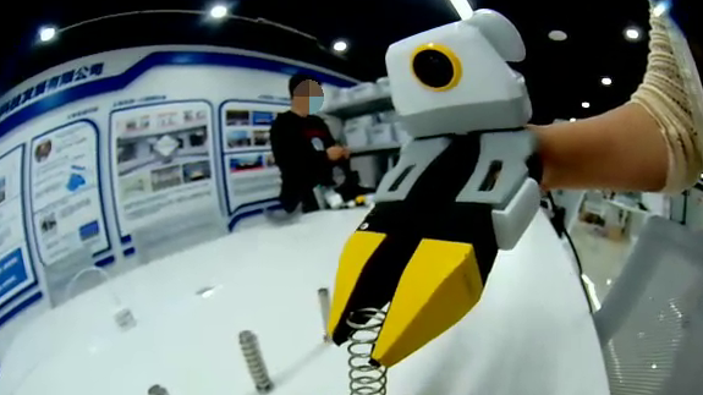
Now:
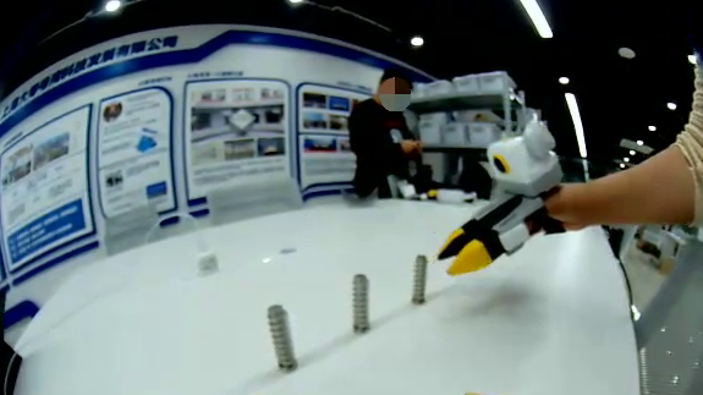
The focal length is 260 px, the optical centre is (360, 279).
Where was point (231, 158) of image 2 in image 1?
[158, 187]
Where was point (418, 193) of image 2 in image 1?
[346, 201]
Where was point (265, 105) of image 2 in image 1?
[189, 128]
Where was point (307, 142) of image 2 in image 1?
[233, 162]
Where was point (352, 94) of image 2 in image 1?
[275, 107]
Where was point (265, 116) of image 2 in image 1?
[189, 140]
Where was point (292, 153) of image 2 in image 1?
[218, 175]
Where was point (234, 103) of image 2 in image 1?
[158, 129]
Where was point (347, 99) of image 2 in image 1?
[270, 113]
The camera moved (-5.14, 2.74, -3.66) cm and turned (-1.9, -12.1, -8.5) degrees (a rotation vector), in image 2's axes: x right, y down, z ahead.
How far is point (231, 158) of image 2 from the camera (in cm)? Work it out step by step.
Same point in image 1: (158, 187)
Lens distortion: too large to triangulate
Depth by eye ≈ 176.3 cm
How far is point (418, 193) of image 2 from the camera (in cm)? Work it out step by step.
Same point in image 1: (346, 201)
Lens distortion: small
With the camera's turn undone = (346, 201) rotated by (1.9, 12.1, 8.5) degrees = (414, 193)
Shift in x = 414 − 418 = -4 px, too small to triangulate
Depth by eye ≈ 138.8 cm
